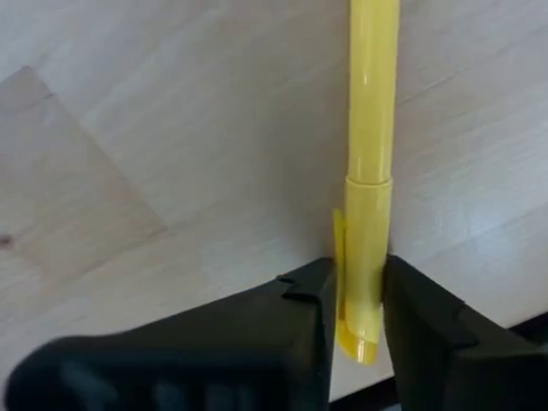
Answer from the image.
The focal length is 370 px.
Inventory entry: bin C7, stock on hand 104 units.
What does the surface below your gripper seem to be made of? Light-coloured wood
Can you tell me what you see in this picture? A yellow pen with its clip showing is between two black gripper fingers, above a pale, wood-look surface.
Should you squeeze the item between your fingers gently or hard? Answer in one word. Gently
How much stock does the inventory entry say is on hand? The entry says 104 units are on hand.
i need the depth for the yellow pen at (373,104)
Answer in cm. Use a full sentence. From the lens, the yellow pen at (373,104) is about 8.4 centimeters away.
what is distance of the point at (369,281) to the camera
Answer in cm. Tell me briefly. The scene depth at the point at (369,281) is 9.9 centimeters.
